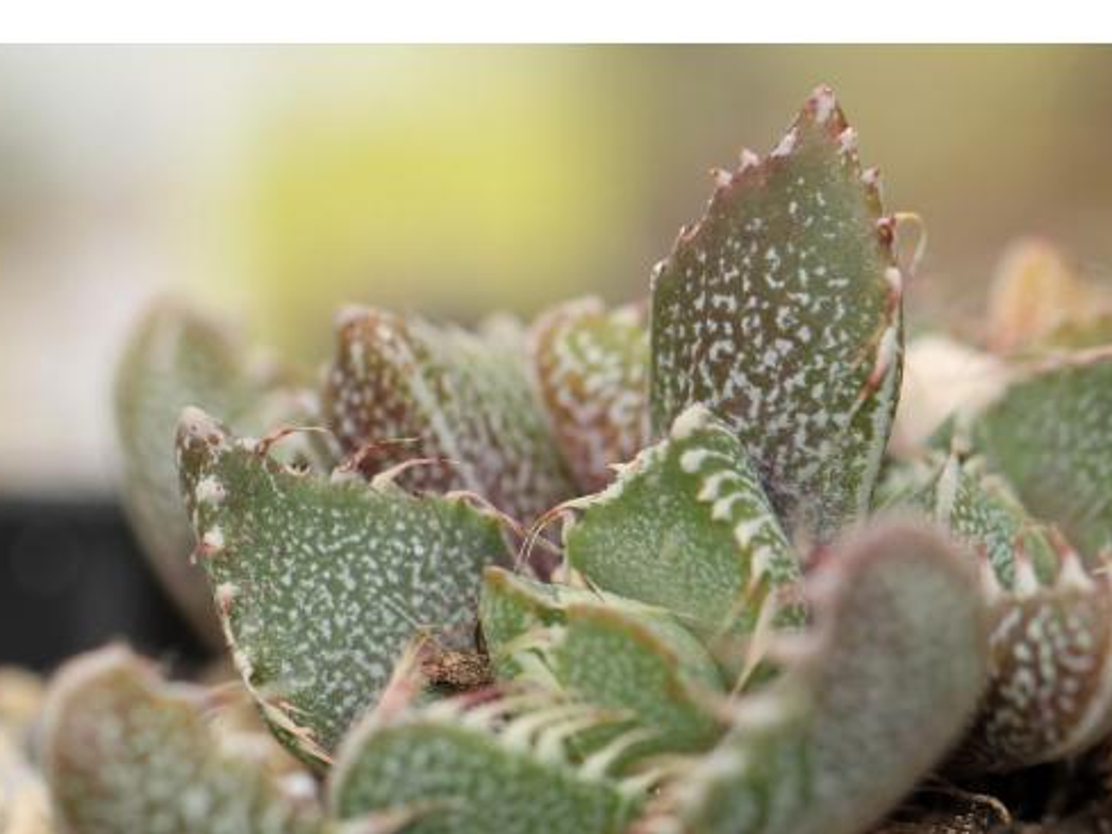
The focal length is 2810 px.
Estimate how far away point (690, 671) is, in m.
0.127
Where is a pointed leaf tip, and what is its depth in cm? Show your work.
Position in the image: (787, 321)
Opposite edges: (797, 535), (810, 98)
Size in pixels = sqrt((810 - 797)**2 + (535 - 98)**2) = 437 px
Physical size ~ 2.0 cm
Distance from the camera = focal length * physical size / size in pixels = 2810 * 2.0 / 437 = 12.9 cm
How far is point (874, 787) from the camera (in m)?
0.118
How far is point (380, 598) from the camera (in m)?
0.134
